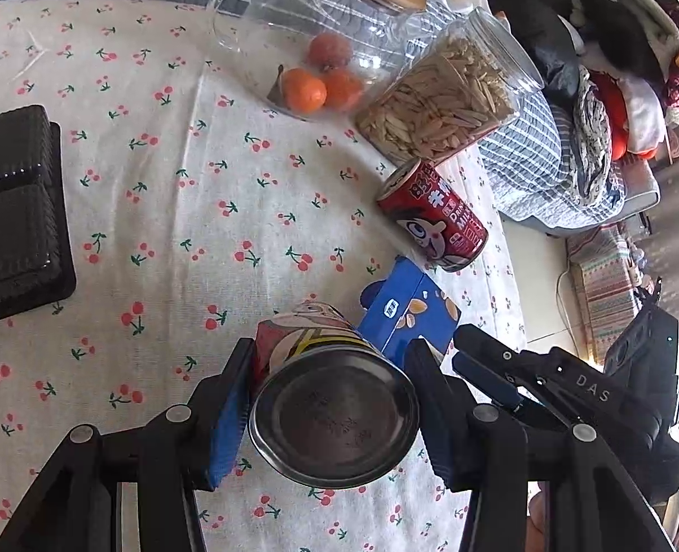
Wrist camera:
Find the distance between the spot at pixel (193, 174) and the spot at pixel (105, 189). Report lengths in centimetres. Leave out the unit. 5.6
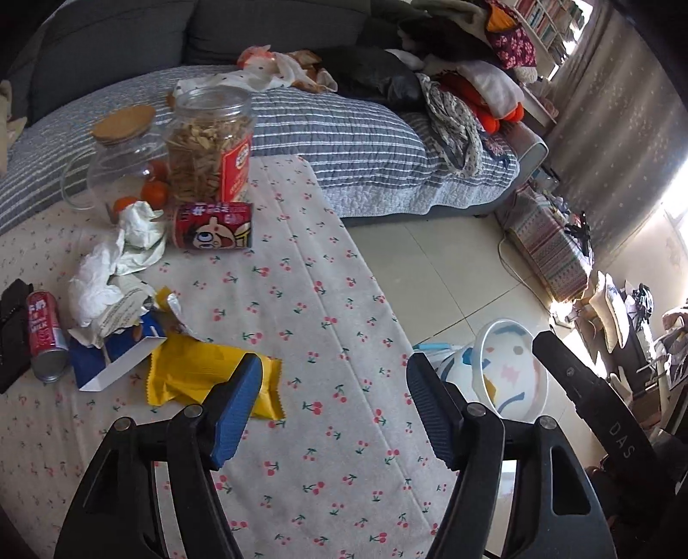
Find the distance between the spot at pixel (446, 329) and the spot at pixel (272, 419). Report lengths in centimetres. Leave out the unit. 66.1
